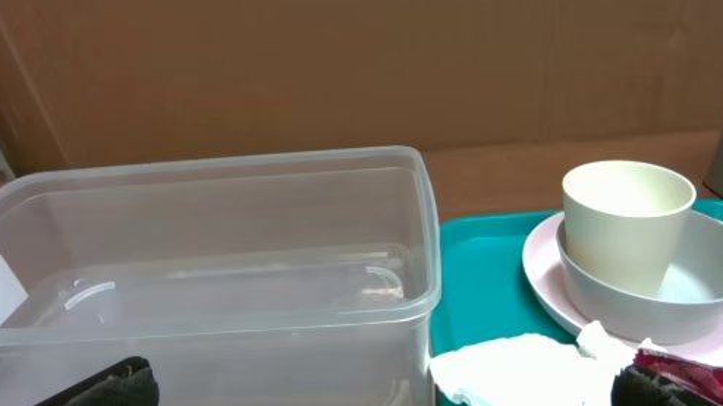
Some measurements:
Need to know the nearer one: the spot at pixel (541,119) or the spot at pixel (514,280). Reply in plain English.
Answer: The spot at pixel (514,280) is nearer.
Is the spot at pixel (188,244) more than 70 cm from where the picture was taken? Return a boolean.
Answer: False
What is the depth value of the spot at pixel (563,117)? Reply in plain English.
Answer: The spot at pixel (563,117) sits about 57.9 cm away.
